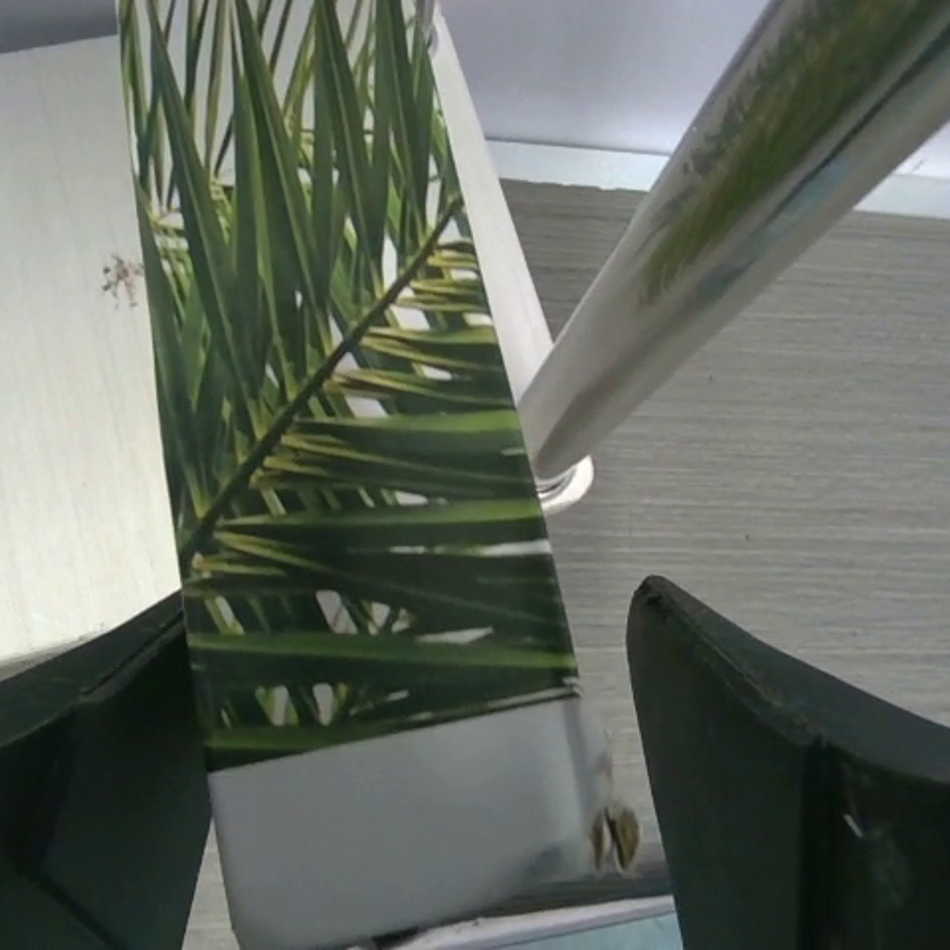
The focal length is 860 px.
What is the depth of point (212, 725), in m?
0.10
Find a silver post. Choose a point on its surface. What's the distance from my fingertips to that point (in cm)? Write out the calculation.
Where the fingertips would meet: pixel (433, 589), depth: about 14.9 cm
Silver post: pixel (854, 74), depth: about 9.1 cm
Forward = object depth - fingertip depth = 9.1 - 14.9 = -5.8 cm
Right of the fingertips: about 4.6 cm
Down from the fingertips: about -6.2 cm
Straight-line distance = sqrt(forward^2 + right^2 + down^2) = sqrt((-5.8)^2 + 4.6^2 + (-6.2)^2) = 9.7 cm
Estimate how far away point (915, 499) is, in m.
0.36
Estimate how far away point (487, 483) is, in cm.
10.5
